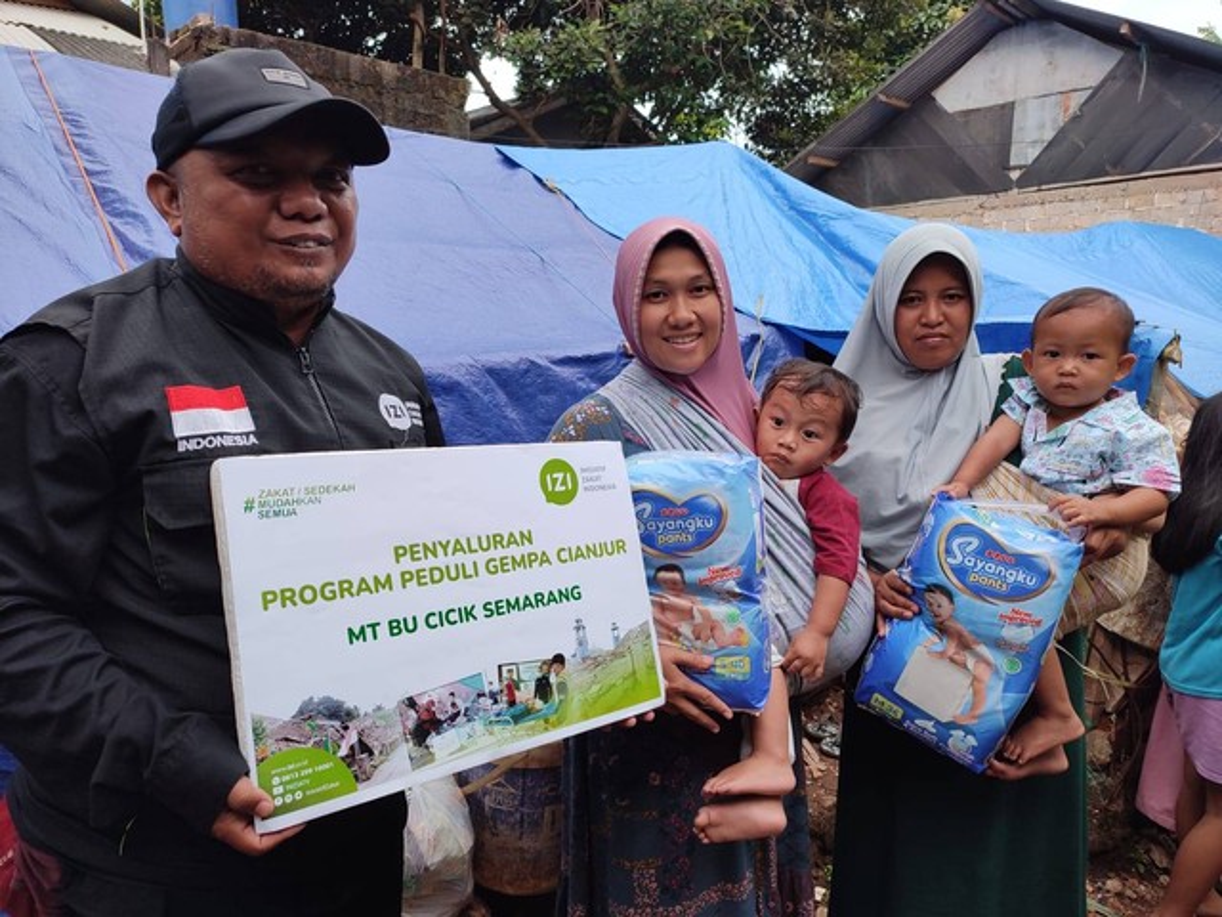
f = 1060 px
How far does the diaper package near 970,625 extend at its longest?
A. 0.37 meters
B. 0.92 meters
C. 0.58 meters

A.

What does the diaper package near 970,625 measure across?
A. 0.55 meters
B. 0.26 meters
C. 0.12 meters

B.

distance camera the black baseball cap near 258,107
A. 0.63 meters
B. 1.19 meters
C. 2.25 meters

B.

Now determine: the printed banner or the gray hijab, which is farther from the camera?
A. the printed banner
B. the gray hijab

B.

what is distance between the black baseball cap near 258,107 and the diaper package near 970,625
A. 4.04 meters
B. 2.17 meters
C. 1.16 meters

C.

Tell me the distance from the viewpoint to the diaper package near 970,625.
A. 0.76 meters
B. 3.06 meters
C. 1.53 meters
D. 6.15 meters

C.

